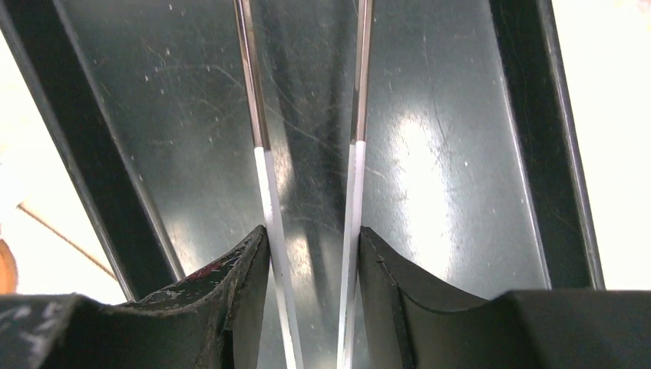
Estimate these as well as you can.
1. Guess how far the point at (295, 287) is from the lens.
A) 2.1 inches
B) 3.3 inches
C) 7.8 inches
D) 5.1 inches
C) 7.8 inches
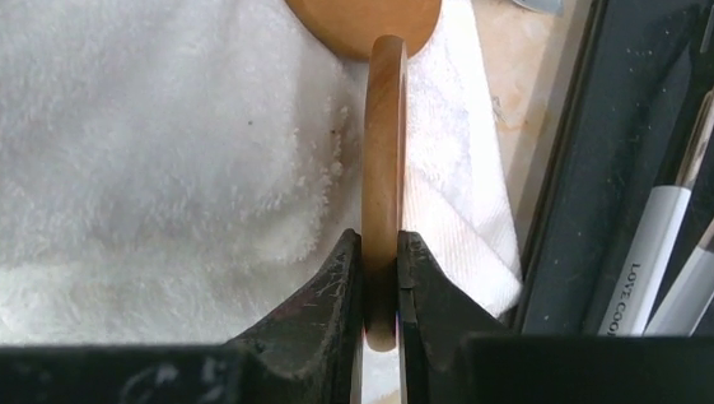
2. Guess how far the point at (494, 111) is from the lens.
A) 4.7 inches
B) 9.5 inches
B) 9.5 inches
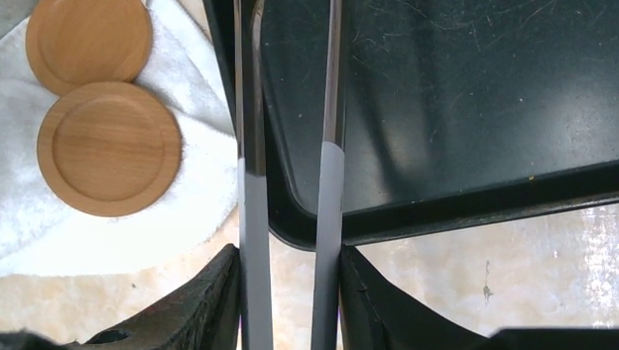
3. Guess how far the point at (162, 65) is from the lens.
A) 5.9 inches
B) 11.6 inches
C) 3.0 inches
B) 11.6 inches
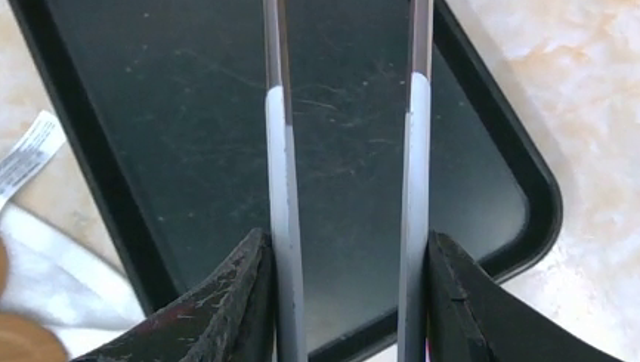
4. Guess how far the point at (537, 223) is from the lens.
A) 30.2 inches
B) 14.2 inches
B) 14.2 inches
